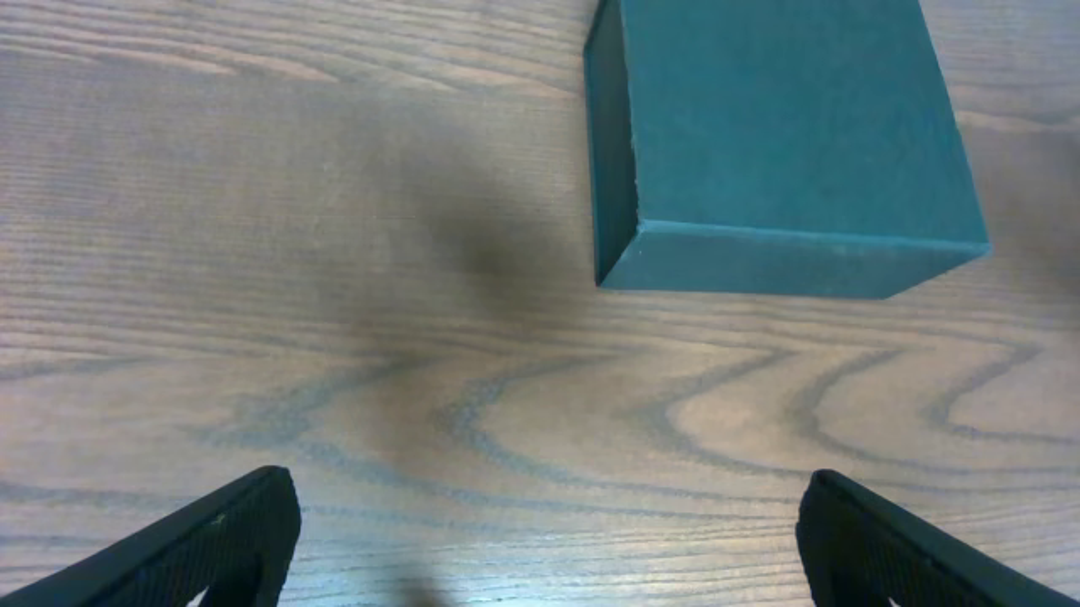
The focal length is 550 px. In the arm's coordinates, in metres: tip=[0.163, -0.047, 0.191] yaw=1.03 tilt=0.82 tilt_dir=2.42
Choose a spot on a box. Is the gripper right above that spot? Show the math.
Box: pixel (785, 188)
Where the gripper would land: (466, 499)
Offset right in the picture ≈ 0.149 m
Offset up in the picture ≈ 0.151 m
Picture right, in the arm's axes = (cos(yaw), sin(yaw)) = (cos(1.03), sin(1.03)) = (0.515, 0.857)
Picture up, in the arm's axes = (-sin(yaw), cos(yaw)) = (-0.857, 0.515)
Move = offset right · picture right + offset up · picture up = 0.149 · (0.515, 0.857) + 0.151 · (-0.857, 0.515) = (-0.053, 0.205) m
Goal = tip + move = (0.163, -0.047) + (-0.053, 0.205) = (0.110, 0.158) m
Distance to move = √((-0.053)² + 0.205²) = 0.212 m
Lined up (within 0.02 m)? 0.212 ≥ 0.02, so no
